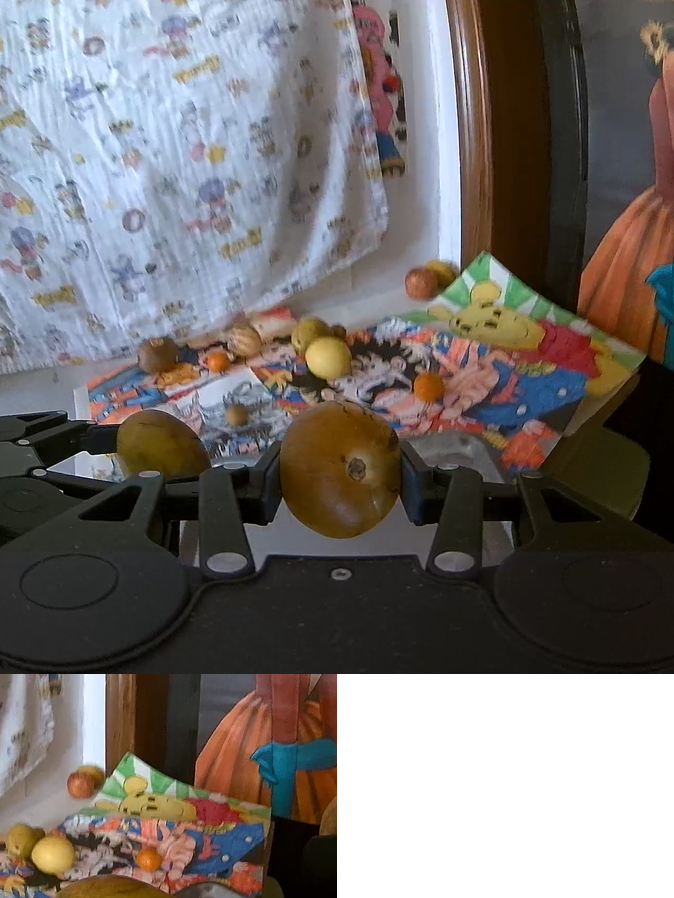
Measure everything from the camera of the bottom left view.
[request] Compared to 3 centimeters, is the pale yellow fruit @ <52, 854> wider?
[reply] Yes.
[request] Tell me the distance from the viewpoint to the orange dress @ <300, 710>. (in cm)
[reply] 77.1 centimeters.
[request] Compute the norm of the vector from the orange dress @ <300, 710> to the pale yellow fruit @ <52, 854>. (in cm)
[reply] 73.7 centimeters.
